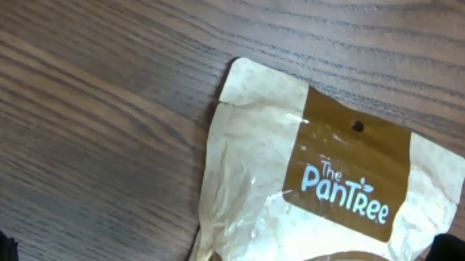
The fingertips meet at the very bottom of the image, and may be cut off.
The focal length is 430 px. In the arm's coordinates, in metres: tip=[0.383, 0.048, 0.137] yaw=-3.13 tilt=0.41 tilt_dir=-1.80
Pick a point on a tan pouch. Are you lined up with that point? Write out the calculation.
Tan pouch: pixel (332, 189)
Where the gripper would land: (184, 148)
Error right in the picture ≈ 0.073 m
Error up in the picture ≈ -0.016 m
Picture right, in the arm's axes = (cos(yaw), sin(yaw)) = (cos(-3.13), sin(-3.13)) = (-1.000, -0.012)
Picture up, in the arm's axes = (-sin(yaw), cos(yaw)) = (0.012, -1.000)
Move = error right × picture right + error up × picture up = 0.073 × (-1.000, -0.012) + (-0.016) × (0.012, -1.000) = (-0.073, 0.015) m
Goal = tip + move = (0.383, 0.048) + (-0.073, 0.015) = (0.310, 0.063) m
Length of the move = √((-0.073)² + 0.015²) = 0.075 m
Lined up (within 0.02 m)? 0.075 ≥ 0.02, so no
